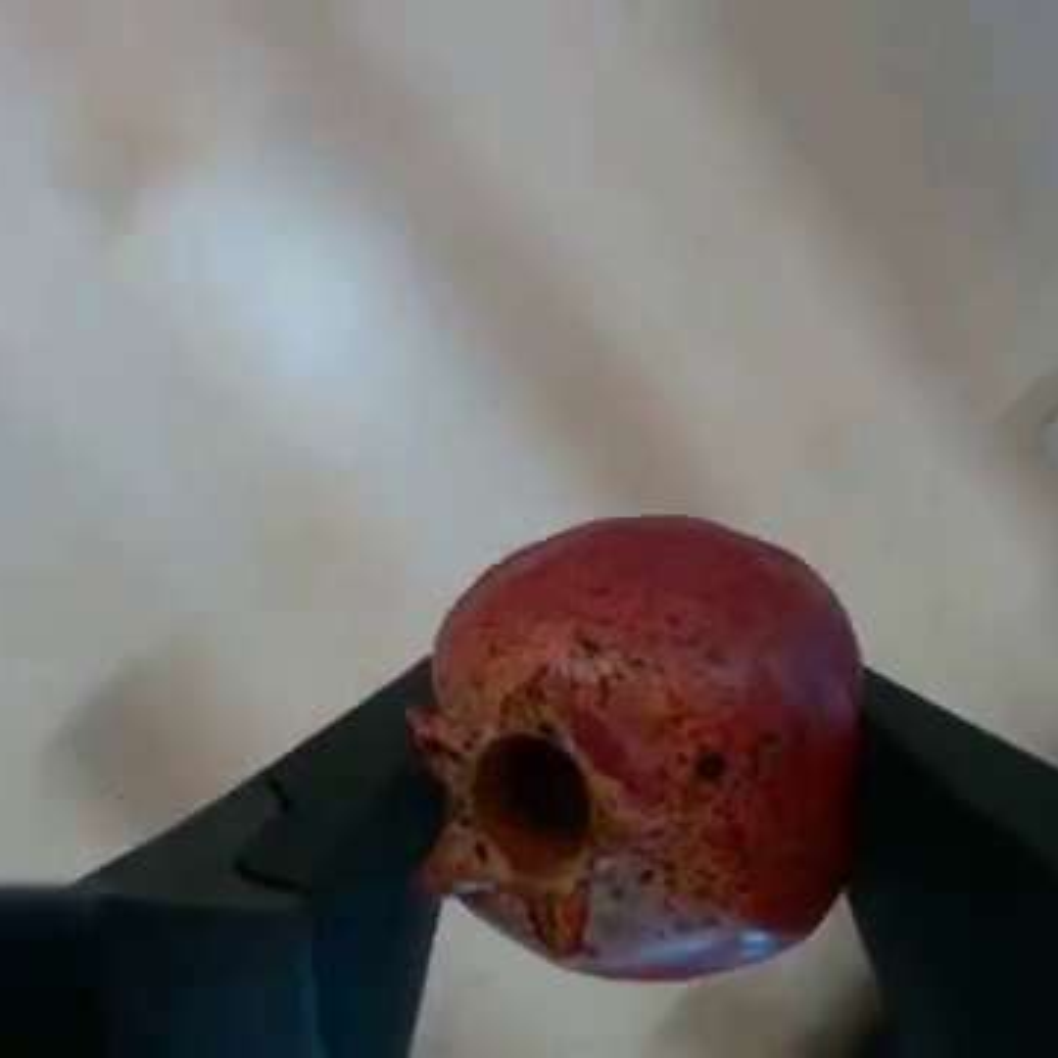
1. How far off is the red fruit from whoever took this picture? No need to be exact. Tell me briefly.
Depth: 8cm.
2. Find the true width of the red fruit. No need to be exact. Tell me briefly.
Looks like 4cm.
